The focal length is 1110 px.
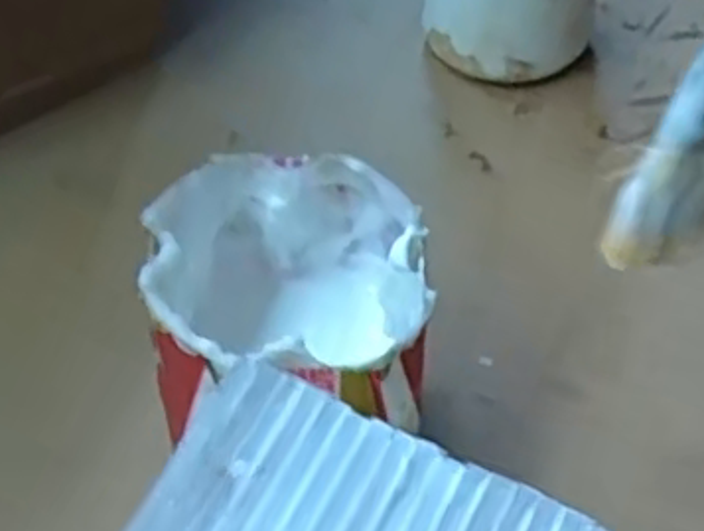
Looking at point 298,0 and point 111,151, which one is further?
point 298,0

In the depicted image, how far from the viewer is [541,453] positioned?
1.055 ft

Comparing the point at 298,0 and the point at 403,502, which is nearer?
the point at 403,502

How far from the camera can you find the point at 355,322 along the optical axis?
1.034 feet

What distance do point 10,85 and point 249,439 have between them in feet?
0.703

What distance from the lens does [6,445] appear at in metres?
0.322

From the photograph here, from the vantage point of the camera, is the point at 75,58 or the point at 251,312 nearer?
the point at 251,312

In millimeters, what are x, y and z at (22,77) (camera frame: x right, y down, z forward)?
(-114, -65, 381)

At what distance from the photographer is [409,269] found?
26.5 cm

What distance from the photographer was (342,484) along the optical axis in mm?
211

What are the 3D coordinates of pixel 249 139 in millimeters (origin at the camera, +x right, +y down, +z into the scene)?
(-38, -47, 410)

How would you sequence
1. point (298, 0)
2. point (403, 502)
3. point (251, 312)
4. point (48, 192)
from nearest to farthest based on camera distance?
point (403, 502) < point (251, 312) < point (48, 192) < point (298, 0)

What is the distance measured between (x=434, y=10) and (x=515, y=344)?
0.448 feet

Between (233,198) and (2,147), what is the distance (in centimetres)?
13.8

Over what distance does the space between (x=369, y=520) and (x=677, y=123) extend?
89 millimetres

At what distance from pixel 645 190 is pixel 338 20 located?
0.276m

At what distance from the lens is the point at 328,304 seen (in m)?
0.315

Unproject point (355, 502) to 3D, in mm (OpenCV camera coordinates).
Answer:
(1, 45, 209)

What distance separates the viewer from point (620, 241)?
0.199 metres

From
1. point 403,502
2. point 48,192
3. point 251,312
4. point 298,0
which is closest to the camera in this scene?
point 403,502

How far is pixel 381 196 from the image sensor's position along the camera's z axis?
0.286 m

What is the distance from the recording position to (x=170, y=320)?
24.9 centimetres

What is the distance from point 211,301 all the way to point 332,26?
0.175m
